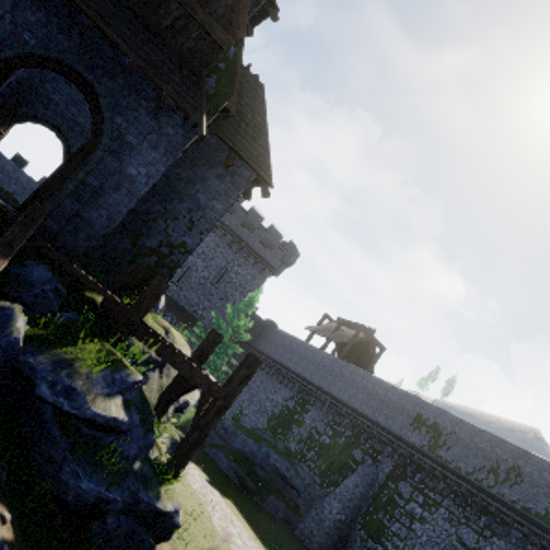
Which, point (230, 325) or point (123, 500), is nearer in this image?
point (123, 500)

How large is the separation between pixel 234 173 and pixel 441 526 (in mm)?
21364

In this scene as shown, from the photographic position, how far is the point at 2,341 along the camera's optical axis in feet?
33.1

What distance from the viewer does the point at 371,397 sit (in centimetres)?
4021

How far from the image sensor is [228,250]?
5411 centimetres

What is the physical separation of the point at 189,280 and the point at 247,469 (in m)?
20.3

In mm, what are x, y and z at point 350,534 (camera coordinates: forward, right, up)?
(35034, 4288, -13890)

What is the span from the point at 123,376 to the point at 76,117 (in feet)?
56.7

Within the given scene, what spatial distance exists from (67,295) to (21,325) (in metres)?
4.16

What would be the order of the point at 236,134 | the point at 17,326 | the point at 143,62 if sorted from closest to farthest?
the point at 17,326
the point at 143,62
the point at 236,134

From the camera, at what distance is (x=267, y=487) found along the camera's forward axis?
3646 cm

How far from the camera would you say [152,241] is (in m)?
19.1

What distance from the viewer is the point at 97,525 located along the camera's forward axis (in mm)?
12135

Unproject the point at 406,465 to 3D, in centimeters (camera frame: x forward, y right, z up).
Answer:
(3501, 748, -1037)

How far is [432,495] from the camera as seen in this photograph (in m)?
32.4

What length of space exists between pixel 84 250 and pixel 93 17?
19.2 ft

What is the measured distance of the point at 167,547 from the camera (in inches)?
661

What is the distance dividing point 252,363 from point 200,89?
7367mm

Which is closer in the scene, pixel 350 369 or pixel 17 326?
pixel 17 326

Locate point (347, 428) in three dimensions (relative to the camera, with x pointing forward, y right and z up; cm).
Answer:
(4092, 487, -974)

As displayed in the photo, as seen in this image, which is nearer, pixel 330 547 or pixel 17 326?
pixel 17 326

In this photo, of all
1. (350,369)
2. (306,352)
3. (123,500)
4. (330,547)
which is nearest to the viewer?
(123,500)

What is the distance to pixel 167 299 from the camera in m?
52.3
